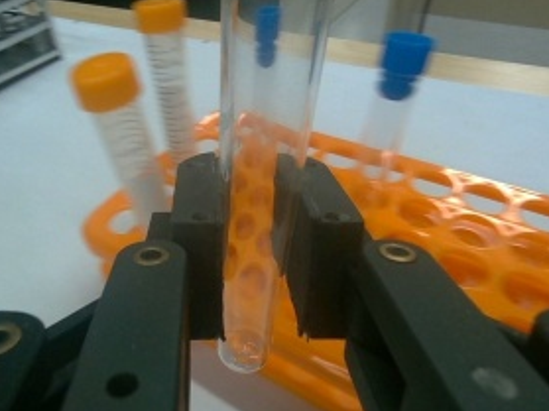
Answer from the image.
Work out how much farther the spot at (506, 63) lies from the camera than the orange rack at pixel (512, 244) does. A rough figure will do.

266 mm.

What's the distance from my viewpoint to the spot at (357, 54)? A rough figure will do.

472 mm.

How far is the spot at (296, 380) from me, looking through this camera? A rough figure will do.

164 mm.

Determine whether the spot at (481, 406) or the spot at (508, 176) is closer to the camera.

The spot at (481, 406).

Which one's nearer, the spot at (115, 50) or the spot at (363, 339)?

The spot at (363, 339).

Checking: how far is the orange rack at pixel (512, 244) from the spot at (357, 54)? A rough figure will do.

340 mm.

